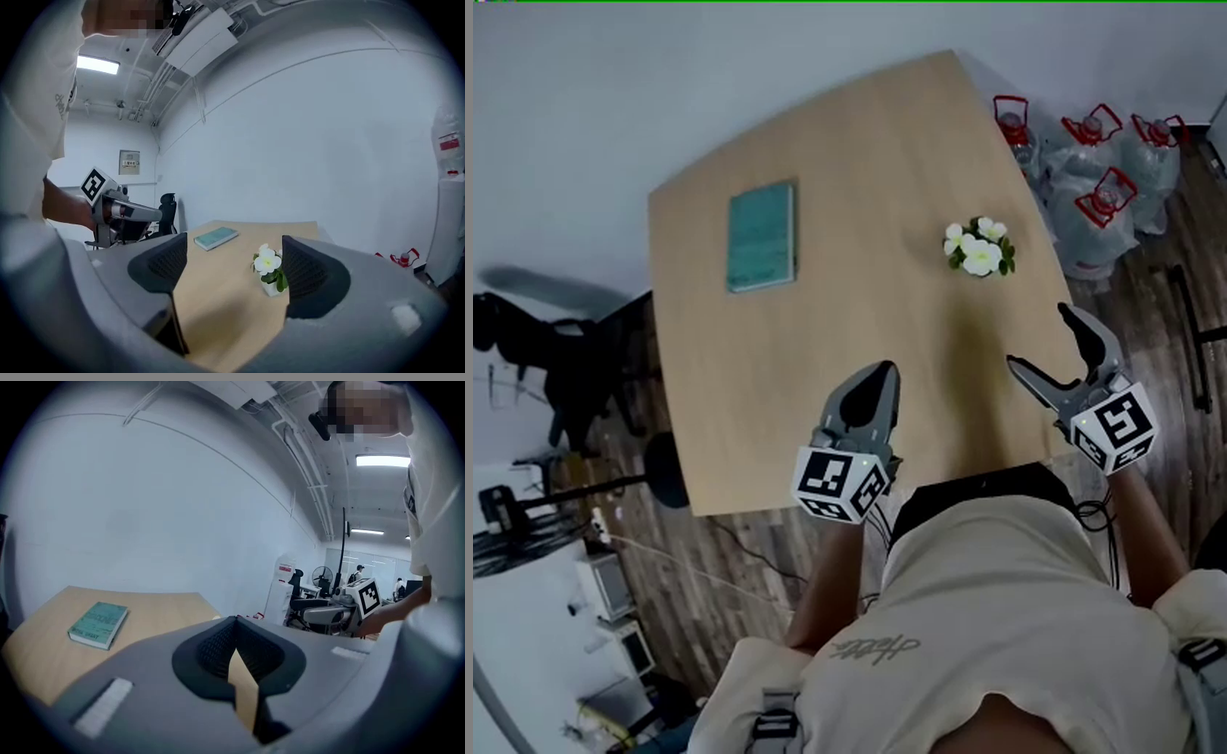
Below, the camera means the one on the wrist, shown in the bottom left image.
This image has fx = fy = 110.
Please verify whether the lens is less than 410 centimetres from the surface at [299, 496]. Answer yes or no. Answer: yes
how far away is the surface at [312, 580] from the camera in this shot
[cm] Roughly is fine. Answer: 345
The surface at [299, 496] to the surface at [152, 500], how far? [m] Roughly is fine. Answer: 2.74
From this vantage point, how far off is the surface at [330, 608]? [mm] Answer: 154
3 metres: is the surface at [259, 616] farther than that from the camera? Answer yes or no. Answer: no
